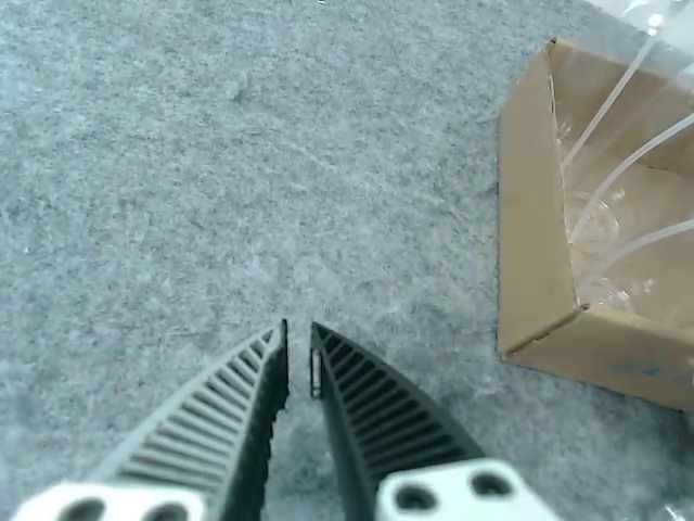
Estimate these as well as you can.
Query: Estimate the distance between the camera and the cardboard box at pixel (531, 217). In cm, please. Roughly is fine.
Result: 22 cm
Query: Can you estimate how far pixel (290, 442) is from the cardboard box at pixel (531, 217)? In cm, please. Roughly is fine.
Result: 14 cm
Query: How far from pixel (606, 445) is pixel (318, 106)? In cm, please. Roughly is fine.
Result: 21 cm
Query: How far is pixel (24, 428) from me, looking through this camera? In cm, please. Roughly is fine.
Result: 16 cm
Query: distance between pixel (380, 310) and pixel (24, 428)? In cm, please. Roughly is fine.
Result: 14 cm
Query: Measure how much further back pixel (150, 93) is relative to pixel (161, 434). In cm, please. Roughly is fine.
Result: 15 cm
Query: Between pixel (380, 310) and pixel (318, 106), which is at greater depth?
Result: Pixel (318, 106)
Query: What's the z-distance of pixel (290, 442) from the camera? In cm, please. Roughly is fine.
Result: 18 cm
